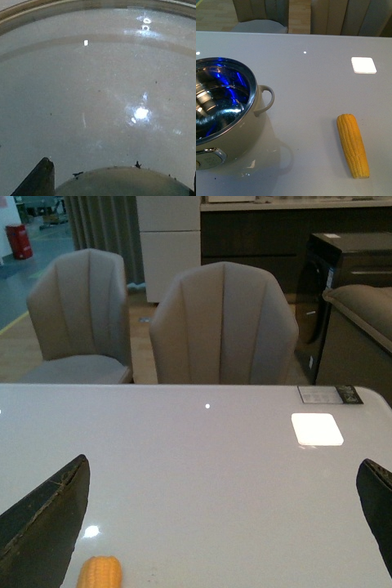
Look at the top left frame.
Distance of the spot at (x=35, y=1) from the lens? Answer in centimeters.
about 16.5 centimeters
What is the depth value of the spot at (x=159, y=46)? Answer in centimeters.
about 16.8 centimeters
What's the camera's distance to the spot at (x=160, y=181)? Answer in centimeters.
about 9.2 centimeters
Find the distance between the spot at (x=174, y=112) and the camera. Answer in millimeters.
about 159 millimeters
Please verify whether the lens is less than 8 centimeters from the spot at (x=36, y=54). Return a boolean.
false
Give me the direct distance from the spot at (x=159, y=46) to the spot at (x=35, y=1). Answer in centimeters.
about 6.5 centimeters
